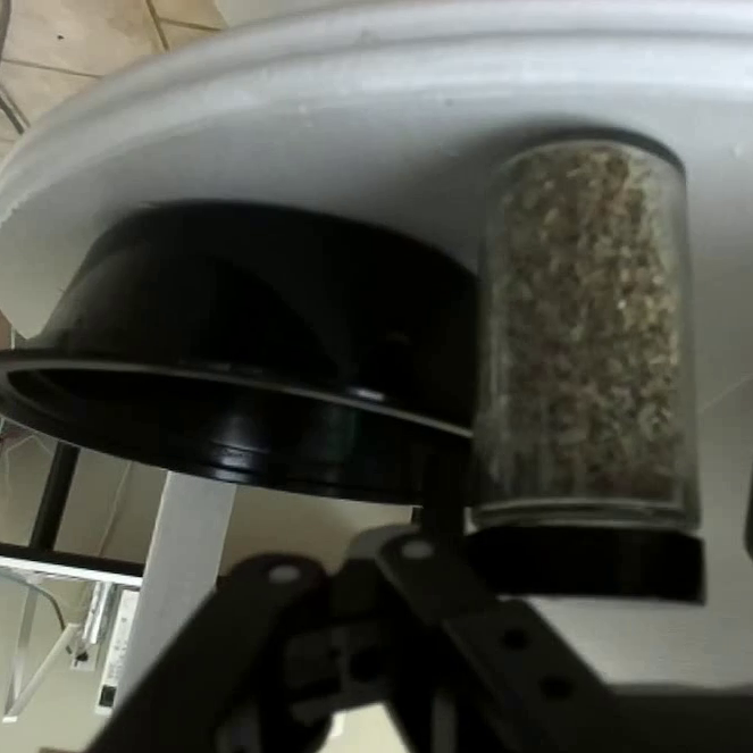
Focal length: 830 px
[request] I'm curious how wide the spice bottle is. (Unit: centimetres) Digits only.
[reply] 4.2
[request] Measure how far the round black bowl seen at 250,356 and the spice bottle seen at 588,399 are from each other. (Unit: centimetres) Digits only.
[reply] 8.3
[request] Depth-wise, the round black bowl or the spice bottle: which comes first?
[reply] spice bottle
